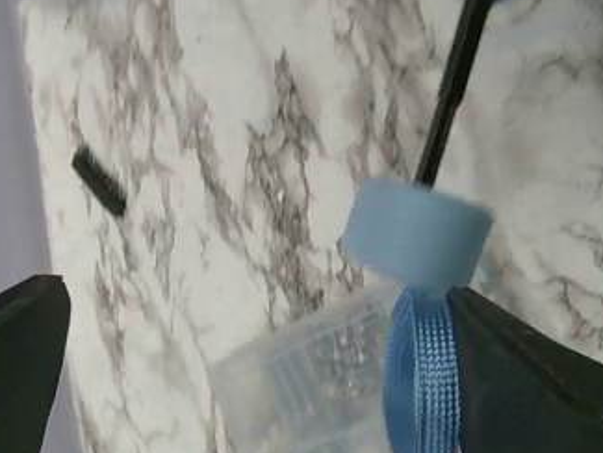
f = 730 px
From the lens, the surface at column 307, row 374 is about forty-six centimetres away.
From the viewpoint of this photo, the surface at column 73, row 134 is sixty-three centimetres away.
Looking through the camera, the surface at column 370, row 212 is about nineteen centimetres away.
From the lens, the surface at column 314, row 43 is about forty-four centimetres away.
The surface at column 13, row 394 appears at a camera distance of twelve centimetres.
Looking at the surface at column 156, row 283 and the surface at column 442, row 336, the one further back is the surface at column 156, row 283.
